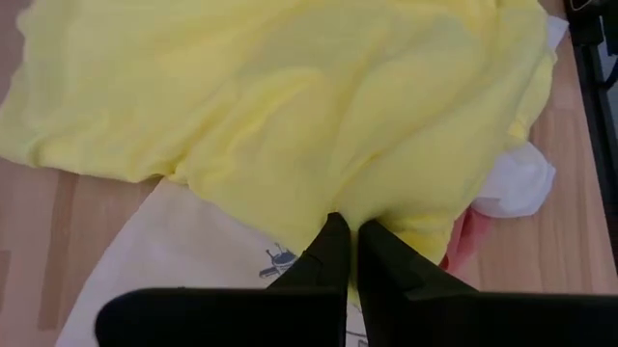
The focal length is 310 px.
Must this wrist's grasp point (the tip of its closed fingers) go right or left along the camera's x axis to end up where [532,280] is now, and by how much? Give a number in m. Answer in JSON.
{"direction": "right", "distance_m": 0.154}

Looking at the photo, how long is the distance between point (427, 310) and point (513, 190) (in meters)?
0.199

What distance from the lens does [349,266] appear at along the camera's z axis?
8.4 cm

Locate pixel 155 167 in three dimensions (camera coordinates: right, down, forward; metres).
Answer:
(-0.113, -0.007, 0.226)

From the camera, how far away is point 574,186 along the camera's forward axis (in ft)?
0.797

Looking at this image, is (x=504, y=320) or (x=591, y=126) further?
(x=591, y=126)

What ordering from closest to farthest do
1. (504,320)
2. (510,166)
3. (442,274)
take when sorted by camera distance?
(504,320)
(442,274)
(510,166)

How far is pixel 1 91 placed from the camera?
0.259 m

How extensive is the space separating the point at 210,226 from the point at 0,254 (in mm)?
173

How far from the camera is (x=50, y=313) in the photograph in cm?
22.8

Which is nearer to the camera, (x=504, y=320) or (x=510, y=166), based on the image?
(x=504, y=320)

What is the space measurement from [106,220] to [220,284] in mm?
111

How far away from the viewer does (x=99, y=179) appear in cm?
24.6

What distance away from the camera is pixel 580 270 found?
231 mm

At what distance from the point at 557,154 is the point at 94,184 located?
1.216 feet

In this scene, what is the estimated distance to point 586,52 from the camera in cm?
25.0

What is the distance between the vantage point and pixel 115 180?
9.67 inches

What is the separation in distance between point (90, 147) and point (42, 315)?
0.128 m

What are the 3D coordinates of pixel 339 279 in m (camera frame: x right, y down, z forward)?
(0.006, 0.021, 0.065)

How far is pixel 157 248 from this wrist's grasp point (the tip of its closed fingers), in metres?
0.149

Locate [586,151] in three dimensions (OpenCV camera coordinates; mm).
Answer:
(221, -20, 248)

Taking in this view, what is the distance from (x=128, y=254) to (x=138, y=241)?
0.010 meters

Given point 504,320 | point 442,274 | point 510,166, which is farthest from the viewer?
point 510,166

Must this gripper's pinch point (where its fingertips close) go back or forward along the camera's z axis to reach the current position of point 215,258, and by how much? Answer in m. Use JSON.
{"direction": "forward", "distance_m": 0.097}

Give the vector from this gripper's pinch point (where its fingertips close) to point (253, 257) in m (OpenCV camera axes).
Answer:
(-0.050, 0.036, 0.102)

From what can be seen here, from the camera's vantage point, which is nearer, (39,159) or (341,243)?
(341,243)

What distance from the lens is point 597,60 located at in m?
0.245
